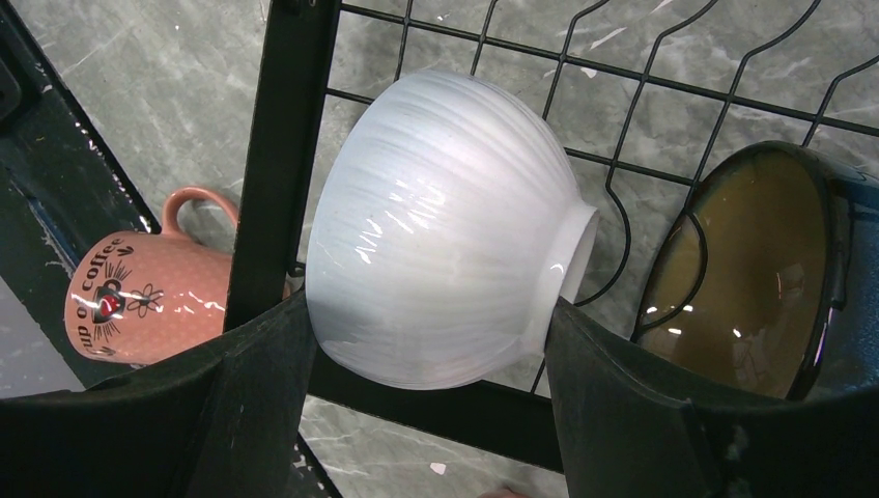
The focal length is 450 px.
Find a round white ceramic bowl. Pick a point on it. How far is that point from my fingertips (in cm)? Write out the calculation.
Where the fingertips would meet: pixel (430, 303), depth ≈ 14.9 cm
Round white ceramic bowl: pixel (450, 244), depth ≈ 11.7 cm
Ahead = object depth - fingertip depth = 11.7 - 14.9 = -3.2 cm
Right of the fingertips ≈ 0.6 cm
Down from the fingertips ≈ -1.9 cm
Distance = √(ahead² + right² + down²) = √((-3.2)² + 0.6² + (-1.9)²) = 3.8 cm
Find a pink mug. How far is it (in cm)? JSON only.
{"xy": [144, 306], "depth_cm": 21.2}
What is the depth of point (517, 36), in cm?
21.4
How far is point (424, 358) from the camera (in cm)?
12.4
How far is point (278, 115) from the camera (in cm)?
18.2
